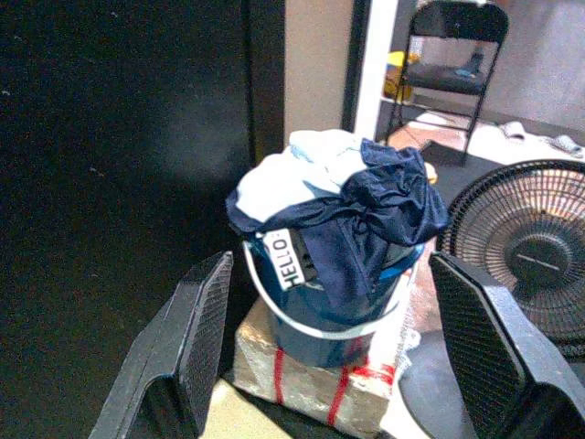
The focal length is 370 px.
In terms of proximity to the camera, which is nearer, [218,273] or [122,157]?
[218,273]

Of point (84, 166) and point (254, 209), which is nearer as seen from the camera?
point (84, 166)

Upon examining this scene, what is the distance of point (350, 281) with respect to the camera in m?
0.479

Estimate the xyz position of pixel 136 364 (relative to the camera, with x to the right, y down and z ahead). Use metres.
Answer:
(-0.030, 0.028, 0.070)

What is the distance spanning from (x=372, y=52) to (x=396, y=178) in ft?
3.277

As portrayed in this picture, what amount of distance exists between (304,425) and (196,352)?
2.818ft

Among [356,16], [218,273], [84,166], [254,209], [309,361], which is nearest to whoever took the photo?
[218,273]

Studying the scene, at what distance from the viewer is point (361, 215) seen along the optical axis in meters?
0.503

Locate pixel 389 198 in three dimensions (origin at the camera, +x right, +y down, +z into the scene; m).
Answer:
(0.126, -0.025, 0.487)

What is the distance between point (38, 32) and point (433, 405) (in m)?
0.955

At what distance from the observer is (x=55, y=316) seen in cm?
50.5

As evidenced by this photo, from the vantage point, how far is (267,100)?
27.77 inches

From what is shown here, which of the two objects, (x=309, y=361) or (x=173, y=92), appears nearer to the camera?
(x=173, y=92)

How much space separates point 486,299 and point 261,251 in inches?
17.69

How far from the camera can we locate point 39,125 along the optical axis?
1.323 feet

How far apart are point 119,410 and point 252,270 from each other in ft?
1.630

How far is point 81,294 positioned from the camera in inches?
20.67

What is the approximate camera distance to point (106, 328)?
0.582m

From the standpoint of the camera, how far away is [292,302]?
1.777 ft

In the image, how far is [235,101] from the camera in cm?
63.0

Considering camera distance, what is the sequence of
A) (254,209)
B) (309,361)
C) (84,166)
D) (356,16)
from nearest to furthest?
(84,166)
(254,209)
(309,361)
(356,16)

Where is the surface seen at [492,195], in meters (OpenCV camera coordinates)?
(0.336, -0.038, 0.627)

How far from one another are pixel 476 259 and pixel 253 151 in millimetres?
454
